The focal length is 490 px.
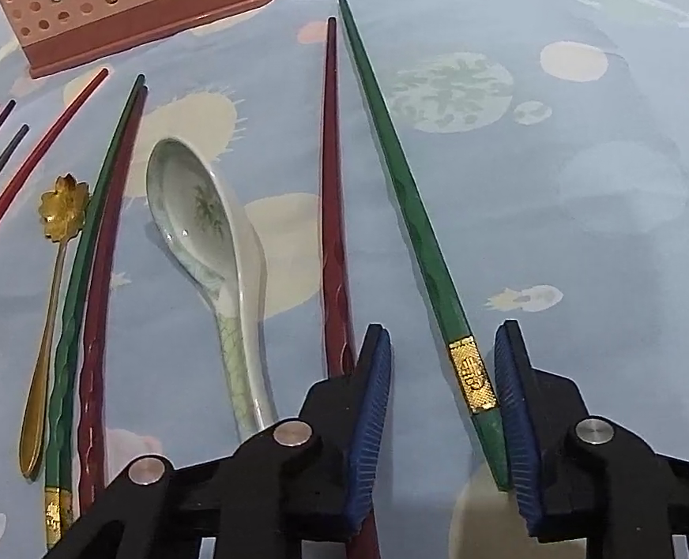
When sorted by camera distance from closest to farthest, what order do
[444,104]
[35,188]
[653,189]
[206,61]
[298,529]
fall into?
[298,529]
[653,189]
[444,104]
[35,188]
[206,61]

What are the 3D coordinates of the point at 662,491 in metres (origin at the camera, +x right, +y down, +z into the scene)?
(0.045, 0.034, 0.057)

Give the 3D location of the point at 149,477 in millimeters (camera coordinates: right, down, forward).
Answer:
(-34, 34, 74)

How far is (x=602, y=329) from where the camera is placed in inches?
4.66

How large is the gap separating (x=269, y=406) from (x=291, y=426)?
0.04 m

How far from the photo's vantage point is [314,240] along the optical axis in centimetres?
15.7

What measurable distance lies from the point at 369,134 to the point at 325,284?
6.5 cm

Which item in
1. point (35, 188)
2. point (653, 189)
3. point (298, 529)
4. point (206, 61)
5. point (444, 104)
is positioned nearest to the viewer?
point (298, 529)

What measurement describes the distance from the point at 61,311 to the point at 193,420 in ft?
0.25

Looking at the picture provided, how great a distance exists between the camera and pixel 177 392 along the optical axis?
0.458 feet

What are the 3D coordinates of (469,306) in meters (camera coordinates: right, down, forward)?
(0.034, 0.008, 0.132)

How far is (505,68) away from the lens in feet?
0.59

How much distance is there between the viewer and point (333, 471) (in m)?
0.08

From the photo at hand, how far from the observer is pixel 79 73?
0.835ft

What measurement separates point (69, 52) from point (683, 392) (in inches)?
13.94

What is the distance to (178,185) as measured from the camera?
6.29 inches

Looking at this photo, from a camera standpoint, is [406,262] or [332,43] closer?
[406,262]

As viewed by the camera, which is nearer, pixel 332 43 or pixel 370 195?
pixel 370 195

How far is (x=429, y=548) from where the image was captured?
0.338ft

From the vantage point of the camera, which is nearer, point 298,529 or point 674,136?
point 298,529

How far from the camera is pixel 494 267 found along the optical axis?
13.6cm

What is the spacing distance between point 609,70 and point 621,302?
0.362ft

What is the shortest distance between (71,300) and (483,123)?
16.7 centimetres
